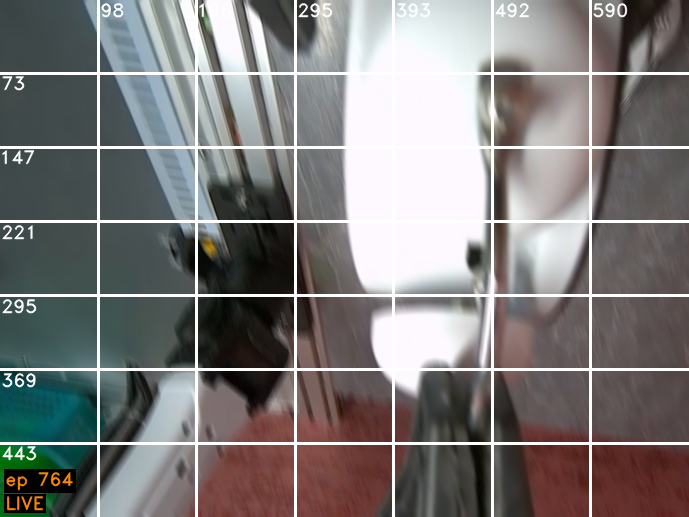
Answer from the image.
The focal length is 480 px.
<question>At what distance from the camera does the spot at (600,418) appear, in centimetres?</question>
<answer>57.7 centimeters.</answer>
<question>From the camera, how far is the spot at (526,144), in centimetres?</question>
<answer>6.4 centimeters.</answer>
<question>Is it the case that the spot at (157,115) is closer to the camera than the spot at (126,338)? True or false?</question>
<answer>True.</answer>
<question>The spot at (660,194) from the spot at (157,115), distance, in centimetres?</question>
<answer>42.9 centimeters.</answer>
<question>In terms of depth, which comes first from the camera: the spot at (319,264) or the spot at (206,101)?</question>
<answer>The spot at (206,101).</answer>
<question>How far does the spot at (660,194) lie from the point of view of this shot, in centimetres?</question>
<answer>35.4 centimeters.</answer>
